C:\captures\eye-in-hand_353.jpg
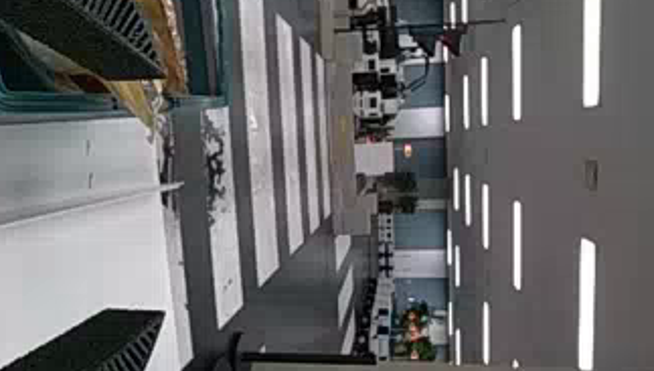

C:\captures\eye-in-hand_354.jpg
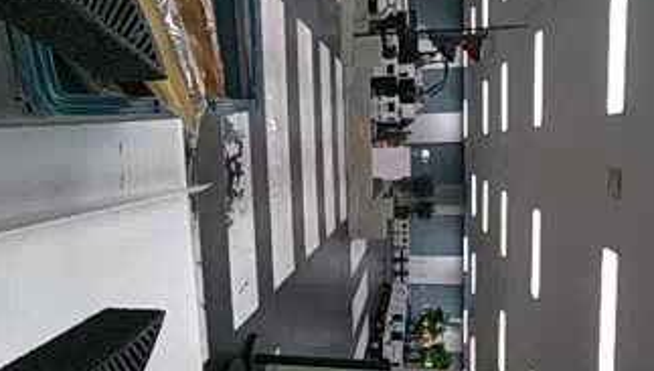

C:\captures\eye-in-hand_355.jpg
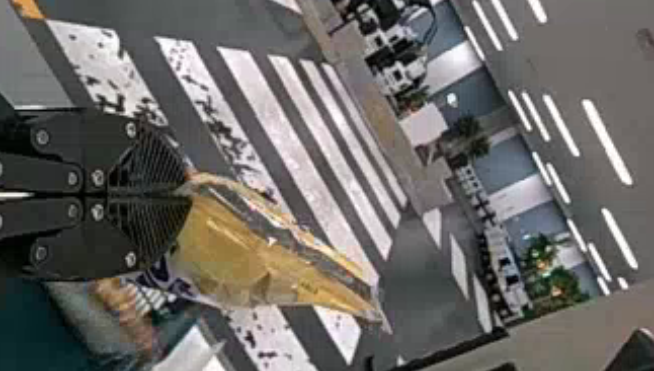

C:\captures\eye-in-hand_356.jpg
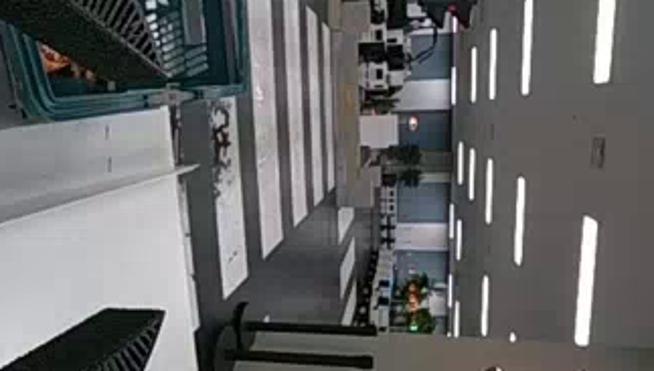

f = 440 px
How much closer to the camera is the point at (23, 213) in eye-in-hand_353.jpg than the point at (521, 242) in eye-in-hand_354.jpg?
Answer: 21.7 ft.
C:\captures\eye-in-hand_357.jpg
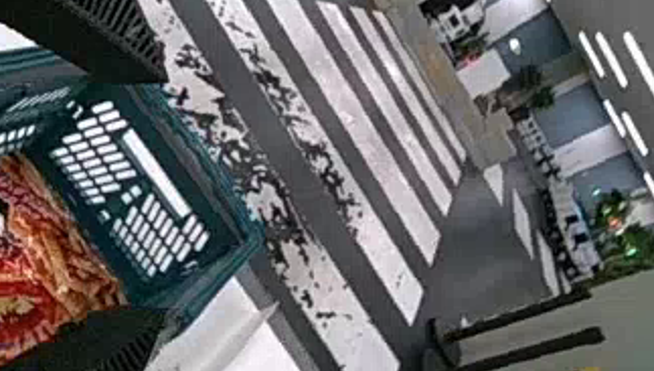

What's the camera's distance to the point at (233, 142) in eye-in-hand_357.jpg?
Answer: Approx. 6.4 ft.
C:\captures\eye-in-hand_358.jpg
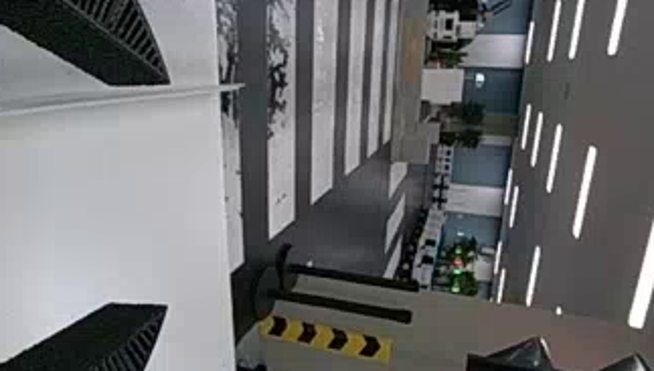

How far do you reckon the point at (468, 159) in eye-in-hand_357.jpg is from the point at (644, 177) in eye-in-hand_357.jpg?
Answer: Approx. 28.6 ft.
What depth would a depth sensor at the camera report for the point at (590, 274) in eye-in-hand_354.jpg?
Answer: Approx. 13.7 ft.
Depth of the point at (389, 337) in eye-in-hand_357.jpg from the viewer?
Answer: Approx. 7.4 ft.
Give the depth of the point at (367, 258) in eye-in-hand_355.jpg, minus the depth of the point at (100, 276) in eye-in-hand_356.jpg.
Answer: 10.9 ft.
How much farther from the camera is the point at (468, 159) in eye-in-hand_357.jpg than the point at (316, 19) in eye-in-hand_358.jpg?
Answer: 10.0 ft.
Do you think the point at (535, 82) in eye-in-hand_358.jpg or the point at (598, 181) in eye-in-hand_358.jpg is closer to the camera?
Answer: The point at (598, 181) in eye-in-hand_358.jpg.
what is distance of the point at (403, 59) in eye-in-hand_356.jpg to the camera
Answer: Approx. 31.6 ft.
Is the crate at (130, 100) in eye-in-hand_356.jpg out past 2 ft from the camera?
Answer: No.
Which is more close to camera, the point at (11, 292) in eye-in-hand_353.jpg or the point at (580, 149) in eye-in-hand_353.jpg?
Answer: The point at (11, 292) in eye-in-hand_353.jpg.
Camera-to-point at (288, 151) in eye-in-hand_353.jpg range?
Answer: Approx. 13.9 ft.
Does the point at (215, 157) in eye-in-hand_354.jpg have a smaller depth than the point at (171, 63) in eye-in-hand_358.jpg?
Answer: No.
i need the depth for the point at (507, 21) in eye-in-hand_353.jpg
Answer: Approx. 21.0 ft.
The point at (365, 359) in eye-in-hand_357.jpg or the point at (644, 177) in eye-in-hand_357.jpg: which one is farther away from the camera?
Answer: The point at (644, 177) in eye-in-hand_357.jpg.
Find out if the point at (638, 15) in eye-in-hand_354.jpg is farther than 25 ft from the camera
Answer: No.
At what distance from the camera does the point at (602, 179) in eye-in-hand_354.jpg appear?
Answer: Approx. 12.9 ft.
